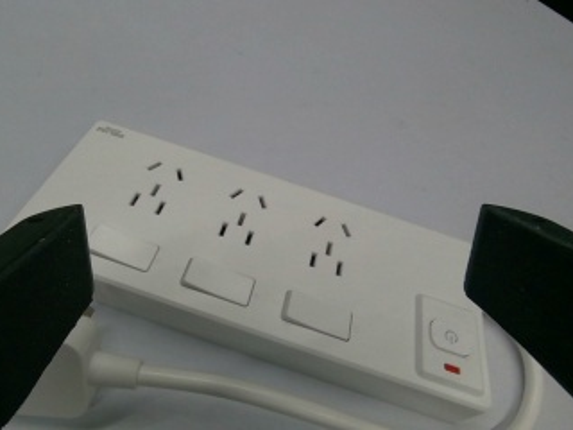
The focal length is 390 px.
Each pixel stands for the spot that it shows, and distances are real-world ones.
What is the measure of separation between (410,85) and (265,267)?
24.6cm

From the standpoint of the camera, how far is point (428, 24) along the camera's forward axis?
43.2cm

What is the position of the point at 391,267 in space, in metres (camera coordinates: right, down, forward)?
(0.049, 0.025, 0.189)

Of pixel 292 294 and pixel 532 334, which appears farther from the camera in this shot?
pixel 292 294

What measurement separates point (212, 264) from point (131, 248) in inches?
1.39

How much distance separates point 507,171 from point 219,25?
26.1 centimetres

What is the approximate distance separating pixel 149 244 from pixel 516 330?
0.135m

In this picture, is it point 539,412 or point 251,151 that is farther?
point 251,151

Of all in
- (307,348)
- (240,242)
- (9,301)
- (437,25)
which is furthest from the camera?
(437,25)

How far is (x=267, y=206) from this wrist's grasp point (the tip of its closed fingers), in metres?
0.083

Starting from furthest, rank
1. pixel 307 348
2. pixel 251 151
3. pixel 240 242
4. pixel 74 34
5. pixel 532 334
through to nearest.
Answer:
pixel 74 34
pixel 251 151
pixel 240 242
pixel 307 348
pixel 532 334

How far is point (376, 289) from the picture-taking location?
18.0 centimetres

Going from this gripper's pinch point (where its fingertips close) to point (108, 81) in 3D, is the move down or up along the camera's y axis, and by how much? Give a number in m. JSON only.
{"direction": "up", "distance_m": 0.095}

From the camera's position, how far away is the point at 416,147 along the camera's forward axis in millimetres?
290

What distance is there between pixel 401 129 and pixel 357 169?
0.065m

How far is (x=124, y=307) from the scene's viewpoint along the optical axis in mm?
166

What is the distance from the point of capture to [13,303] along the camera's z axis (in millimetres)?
61

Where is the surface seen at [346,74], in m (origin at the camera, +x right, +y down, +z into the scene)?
(0.049, -0.118, 0.330)

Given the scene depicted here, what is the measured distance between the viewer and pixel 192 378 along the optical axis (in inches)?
5.36

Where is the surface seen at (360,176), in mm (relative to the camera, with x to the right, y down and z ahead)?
(48, -25, 257)

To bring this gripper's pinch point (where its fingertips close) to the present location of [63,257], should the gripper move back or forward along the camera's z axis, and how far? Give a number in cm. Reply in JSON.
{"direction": "back", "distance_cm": 3.7}

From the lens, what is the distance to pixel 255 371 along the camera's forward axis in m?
0.171

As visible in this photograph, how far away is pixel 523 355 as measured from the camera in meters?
0.200

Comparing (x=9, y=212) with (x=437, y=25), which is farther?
(x=437, y=25)

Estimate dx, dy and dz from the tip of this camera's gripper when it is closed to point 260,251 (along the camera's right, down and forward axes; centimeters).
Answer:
(-1.2, 1.5, 6.6)

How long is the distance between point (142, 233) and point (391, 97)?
23.8cm

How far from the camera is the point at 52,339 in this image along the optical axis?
0.236ft
